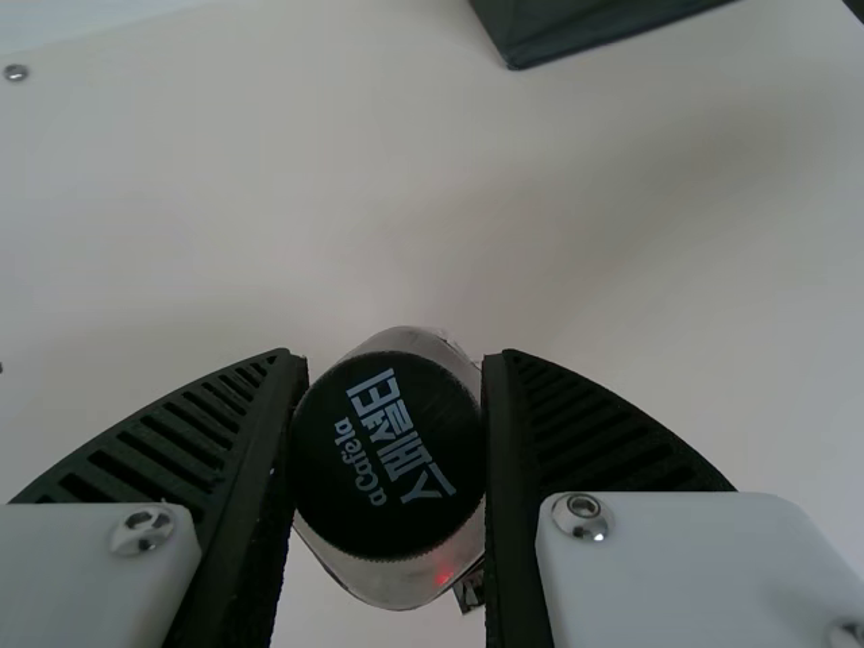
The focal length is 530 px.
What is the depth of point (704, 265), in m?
0.33
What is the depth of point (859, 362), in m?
0.31
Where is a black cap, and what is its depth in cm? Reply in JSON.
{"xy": [388, 448], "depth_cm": 10.0}
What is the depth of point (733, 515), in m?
0.07
